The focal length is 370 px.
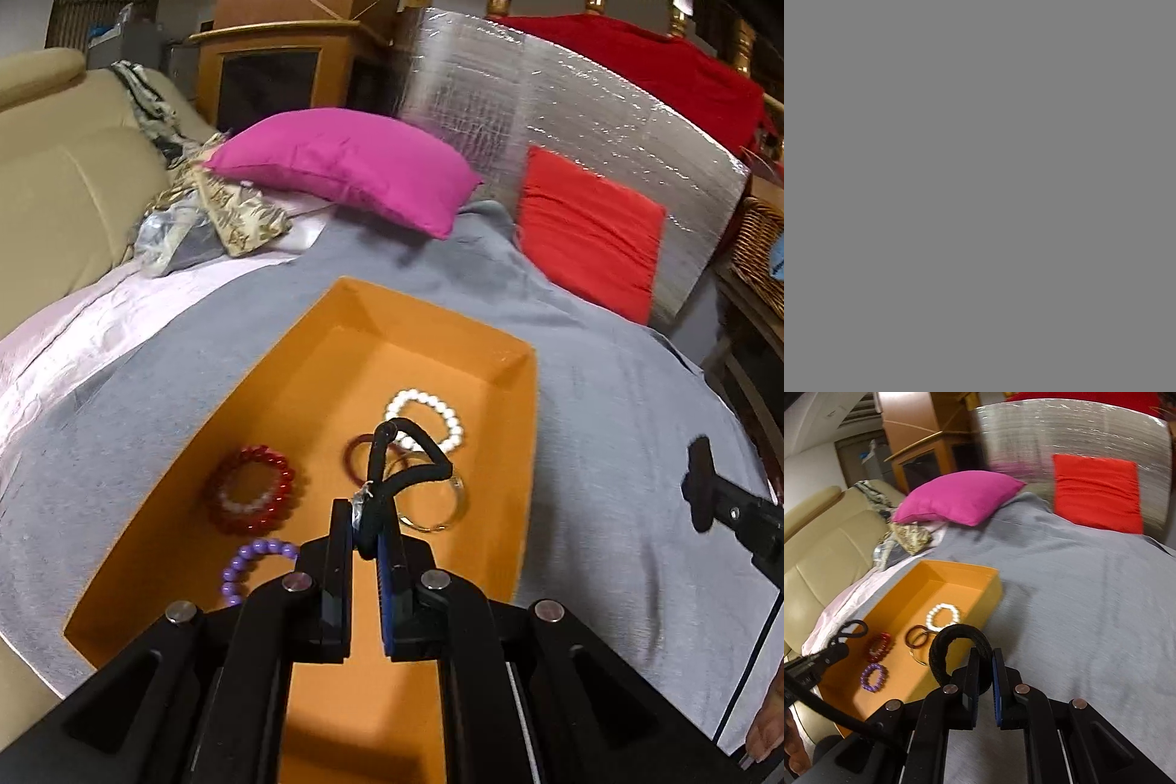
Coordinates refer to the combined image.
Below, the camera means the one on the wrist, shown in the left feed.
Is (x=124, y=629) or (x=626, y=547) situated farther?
(x=626, y=547)

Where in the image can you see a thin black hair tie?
(406, 464)

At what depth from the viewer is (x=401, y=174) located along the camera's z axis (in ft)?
1.40

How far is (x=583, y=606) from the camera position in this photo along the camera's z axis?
0.22m

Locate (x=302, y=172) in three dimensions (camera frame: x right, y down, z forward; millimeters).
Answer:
(-115, -307, 437)

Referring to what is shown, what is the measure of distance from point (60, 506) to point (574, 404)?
1.657 feet

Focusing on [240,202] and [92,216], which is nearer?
[92,216]

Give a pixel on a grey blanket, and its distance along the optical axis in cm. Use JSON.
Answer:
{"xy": [629, 434], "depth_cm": 37.4}

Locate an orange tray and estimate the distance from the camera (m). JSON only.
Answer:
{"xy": [520, 421], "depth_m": 0.287}

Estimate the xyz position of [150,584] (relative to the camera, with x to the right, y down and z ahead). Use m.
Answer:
(-0.143, 0.115, 0.165)

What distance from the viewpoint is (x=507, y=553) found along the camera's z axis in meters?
0.20

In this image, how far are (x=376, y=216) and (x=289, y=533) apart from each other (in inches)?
19.09

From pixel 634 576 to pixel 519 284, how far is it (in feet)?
1.51

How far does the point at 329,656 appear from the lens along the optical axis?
58 mm

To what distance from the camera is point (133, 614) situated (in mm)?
149

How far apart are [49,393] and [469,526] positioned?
390 millimetres

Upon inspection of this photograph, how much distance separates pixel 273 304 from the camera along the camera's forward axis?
39.3cm

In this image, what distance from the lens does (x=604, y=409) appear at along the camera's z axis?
397 mm

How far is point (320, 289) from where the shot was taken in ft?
1.44

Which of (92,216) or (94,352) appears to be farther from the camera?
(92,216)
